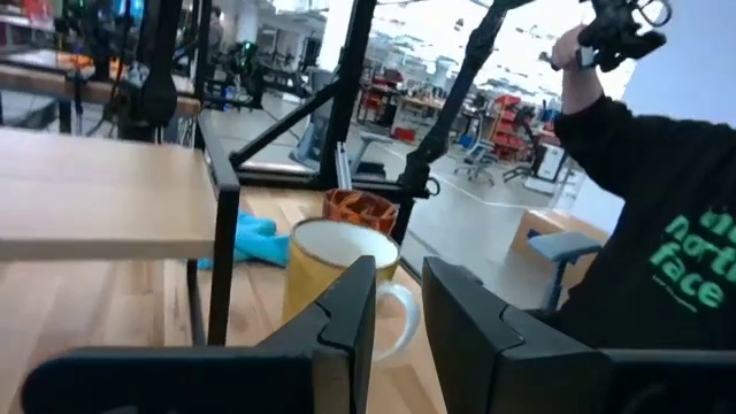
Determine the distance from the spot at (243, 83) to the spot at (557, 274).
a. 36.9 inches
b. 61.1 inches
b.

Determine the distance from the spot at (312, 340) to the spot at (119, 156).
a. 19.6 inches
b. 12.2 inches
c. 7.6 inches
b.

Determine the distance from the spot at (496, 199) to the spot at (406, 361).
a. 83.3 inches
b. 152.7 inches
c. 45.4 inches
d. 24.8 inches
b.

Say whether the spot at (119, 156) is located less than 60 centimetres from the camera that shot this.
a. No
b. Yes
b.

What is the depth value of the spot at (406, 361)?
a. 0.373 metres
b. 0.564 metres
a.

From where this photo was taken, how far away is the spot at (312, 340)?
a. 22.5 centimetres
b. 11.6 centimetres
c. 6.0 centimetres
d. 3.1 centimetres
c.

